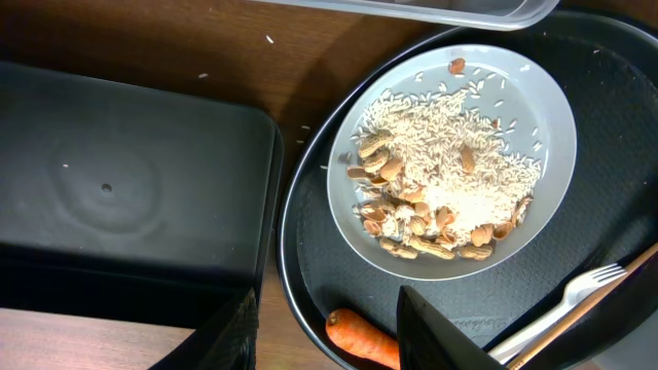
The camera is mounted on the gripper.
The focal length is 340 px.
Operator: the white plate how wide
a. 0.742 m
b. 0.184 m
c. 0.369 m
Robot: b. 0.184 m
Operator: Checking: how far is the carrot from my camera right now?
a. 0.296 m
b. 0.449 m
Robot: a. 0.296 m
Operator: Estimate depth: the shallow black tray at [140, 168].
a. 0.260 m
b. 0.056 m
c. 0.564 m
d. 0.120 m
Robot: a. 0.260 m
